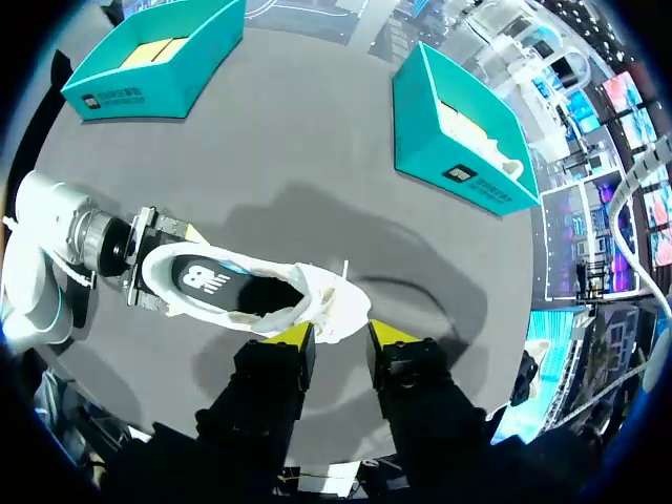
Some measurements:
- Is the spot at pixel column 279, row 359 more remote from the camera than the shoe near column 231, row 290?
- nope
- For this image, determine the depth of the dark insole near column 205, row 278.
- 23.9cm
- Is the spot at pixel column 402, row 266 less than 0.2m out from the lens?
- nope
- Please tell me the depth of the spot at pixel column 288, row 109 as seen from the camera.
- 34.9cm
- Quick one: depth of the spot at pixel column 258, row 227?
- 31.0cm
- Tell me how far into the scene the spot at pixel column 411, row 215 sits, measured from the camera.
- 39.7cm
